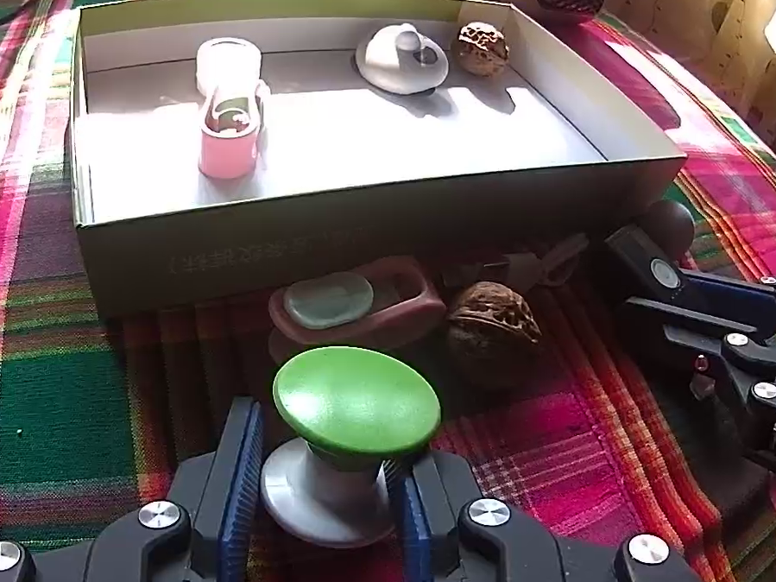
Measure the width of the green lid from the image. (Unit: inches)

1.3

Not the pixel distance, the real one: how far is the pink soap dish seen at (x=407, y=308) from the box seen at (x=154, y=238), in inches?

2.6

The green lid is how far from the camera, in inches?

3.9

